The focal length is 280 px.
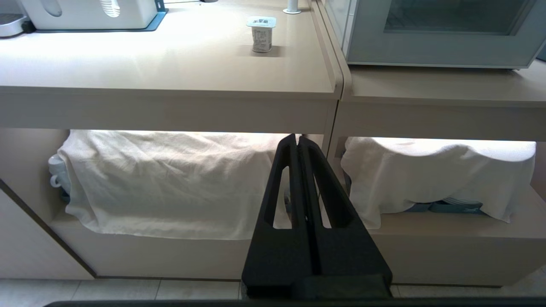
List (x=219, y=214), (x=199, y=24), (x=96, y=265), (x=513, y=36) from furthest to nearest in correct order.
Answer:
(x=96, y=265), (x=219, y=214), (x=199, y=24), (x=513, y=36)

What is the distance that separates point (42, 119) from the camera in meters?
0.553

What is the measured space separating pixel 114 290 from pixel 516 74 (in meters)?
1.439

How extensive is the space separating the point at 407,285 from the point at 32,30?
150.3 cm

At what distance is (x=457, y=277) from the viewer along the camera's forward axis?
3.505ft

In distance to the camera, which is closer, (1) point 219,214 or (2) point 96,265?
(1) point 219,214

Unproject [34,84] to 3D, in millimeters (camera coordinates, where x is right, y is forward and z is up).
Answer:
(-439, 509, 134)

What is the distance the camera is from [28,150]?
0.771 m

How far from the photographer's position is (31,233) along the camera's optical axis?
2.787ft

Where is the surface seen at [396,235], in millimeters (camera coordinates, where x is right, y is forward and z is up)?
(384, 859, -244)

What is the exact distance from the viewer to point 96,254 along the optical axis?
98.0cm

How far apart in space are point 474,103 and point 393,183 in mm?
358

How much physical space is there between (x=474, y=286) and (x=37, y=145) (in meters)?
1.646

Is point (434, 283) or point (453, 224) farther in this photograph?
point (434, 283)

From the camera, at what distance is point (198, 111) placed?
53.6 centimetres

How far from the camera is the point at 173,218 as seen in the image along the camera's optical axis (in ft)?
2.831

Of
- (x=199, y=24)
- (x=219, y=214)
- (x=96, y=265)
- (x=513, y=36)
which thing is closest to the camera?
(x=513, y=36)

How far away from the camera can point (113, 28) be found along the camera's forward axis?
2.327 feet

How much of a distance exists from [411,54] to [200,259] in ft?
2.929

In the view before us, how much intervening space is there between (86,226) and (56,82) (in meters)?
0.516

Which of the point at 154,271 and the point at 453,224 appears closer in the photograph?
the point at 453,224

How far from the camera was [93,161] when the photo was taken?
82.7 cm

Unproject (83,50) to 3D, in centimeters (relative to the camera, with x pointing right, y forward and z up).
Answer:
(-42.7, 62.2, 24.1)
